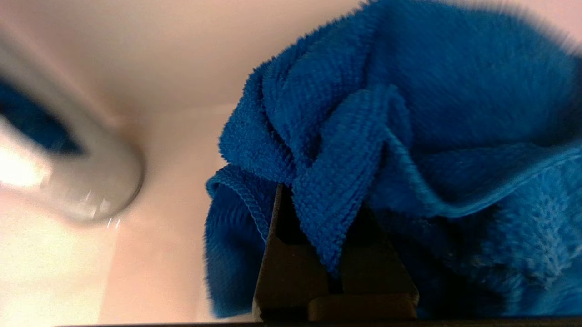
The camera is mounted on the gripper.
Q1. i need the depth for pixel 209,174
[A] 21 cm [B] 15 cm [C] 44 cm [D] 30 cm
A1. B

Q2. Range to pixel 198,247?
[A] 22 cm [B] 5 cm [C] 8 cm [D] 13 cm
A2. D

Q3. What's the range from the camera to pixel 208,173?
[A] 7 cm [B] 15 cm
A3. B

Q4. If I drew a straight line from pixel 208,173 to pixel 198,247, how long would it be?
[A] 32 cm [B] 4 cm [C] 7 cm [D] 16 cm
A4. B

